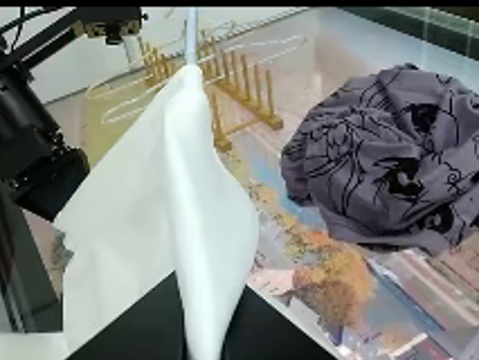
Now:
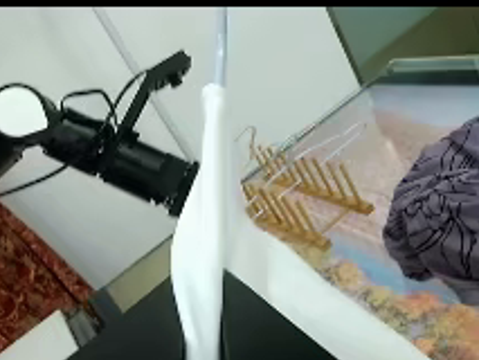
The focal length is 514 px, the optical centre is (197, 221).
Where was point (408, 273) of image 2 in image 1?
[291, 195]
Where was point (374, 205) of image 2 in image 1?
[284, 123]
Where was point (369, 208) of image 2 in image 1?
[279, 123]
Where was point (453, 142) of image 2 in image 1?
[378, 81]
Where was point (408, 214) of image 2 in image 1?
[312, 138]
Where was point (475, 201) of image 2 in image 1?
[377, 142]
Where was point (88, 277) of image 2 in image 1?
out of view
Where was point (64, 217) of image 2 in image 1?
out of view
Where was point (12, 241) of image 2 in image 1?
out of view
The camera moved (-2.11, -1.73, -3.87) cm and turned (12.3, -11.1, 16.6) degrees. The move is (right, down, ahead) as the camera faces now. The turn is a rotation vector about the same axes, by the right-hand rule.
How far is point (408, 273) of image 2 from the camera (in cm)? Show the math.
In image 1: (291, 195)
Lens distortion: small
Corrected for the turn = (291, 195) rotated by (-12.3, 11.1, -16.6) degrees = (403, 264)
Shift in y = 264 - 273 = -9 px, too small to triangulate
Depth by eye ≈ 72.1 cm
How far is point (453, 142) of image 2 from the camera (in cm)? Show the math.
In image 1: (378, 81)
Lens distortion: small
Corrected for the turn = (378, 81) rotated by (-12.3, 11.1, -16.6) degrees = (451, 125)
Shift in y = 125 - 142 = -17 px
Pixels from centre = 125 - 221 = -96 px
Depth = (focal length × move down - pixels from centre × move ahead) / shift = (514 × (-1.73) - (-96) × (-3.87)) / (-17) = (-889.22 - 371.52) / (-17) = -1260.74 / (-17) = 74.2 cm
